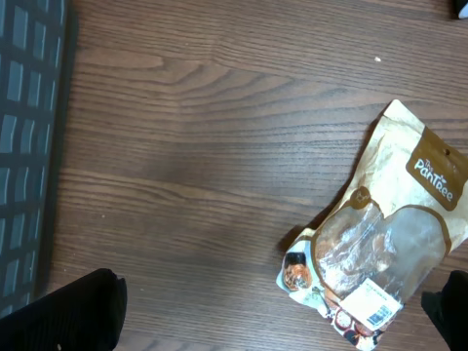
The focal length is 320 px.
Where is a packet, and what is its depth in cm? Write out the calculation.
Pixel: (422, 198)
Opposite edges: (323, 315), (451, 147)
Apparent size = sqrt((451 - 323)^2 + (315 - 147)^2) = 211 px
Real size: about 21.3 cm
Depth = focal length * real size / apparent size = 320 * 21.3 / 211 = 32.3 cm
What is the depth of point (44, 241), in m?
0.30
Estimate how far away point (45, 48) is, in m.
0.25
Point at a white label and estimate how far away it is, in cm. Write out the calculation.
Pixel: (368, 303)
Opposite edges: (358, 320), (383, 289)
Apparent size = sqrt((383 - 358)^2 + (320 - 289)^2) = 40 px
Real size: about 3.9 cm
Depth = focal length * real size / apparent size = 320 * 3.9 / 40 = 31.2 cm
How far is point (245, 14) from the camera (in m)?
0.32
